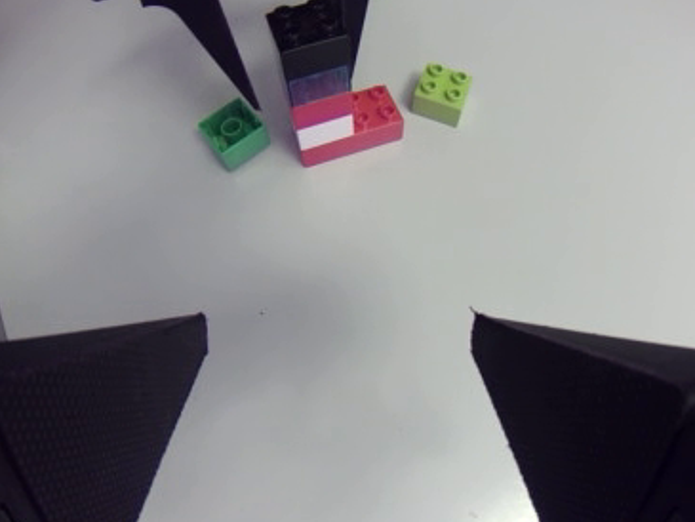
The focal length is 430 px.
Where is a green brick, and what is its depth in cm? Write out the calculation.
Location: (233, 130)
Opposite edges: (214, 147), (258, 118)
Size in pixels = √((258 − 214)² + (147 − 118)²) = 53 px
Actual size ≈ 3.3 cm
Depth = focal length × actual size ÷ size in pixels = 430 × 3.3 ÷ 53 = 26.8 cm
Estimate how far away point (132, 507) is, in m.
0.064
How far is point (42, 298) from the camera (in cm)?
22.8
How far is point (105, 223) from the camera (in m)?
0.249
